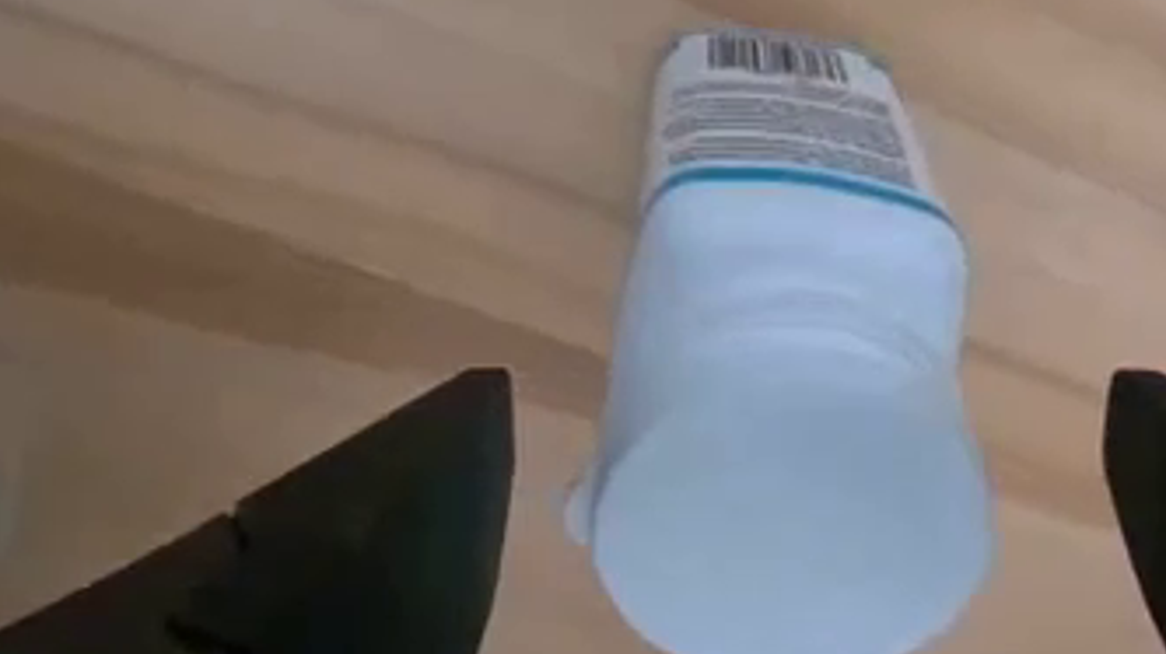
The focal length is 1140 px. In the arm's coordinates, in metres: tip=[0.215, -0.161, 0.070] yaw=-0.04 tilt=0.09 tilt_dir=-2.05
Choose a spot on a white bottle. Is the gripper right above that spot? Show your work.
White bottle: at (779, 421)
Going straight down, the gripper lands at: (820, 408)
Error right in the picture ≈ -0.004 m
Error up in the picture ≈ 0.004 m
Picture right, in the arm's axes = (cos(yaw), sin(yaw)) = (cos(-0.04), sin(-0.04)) = (0.999, -0.040)
Picture up, in the arm's axes = (-sin(yaw), cos(yaw)) = (0.040, 0.999)
Move = error right × picture right + error up × picture up = -0.004 × (0.999, -0.040) + 0.004 × (0.040, 0.999) = (-0.004, 0.004) m
Goal = tip + move = (0.215, -0.161) + (-0.004, 0.004) = (0.211, -0.157) m
Length of the move = √((-0.004)² + 0.004²) = 0.006 m
Lined up (within 0.02 m)? 0.006 < 0.02, so yes
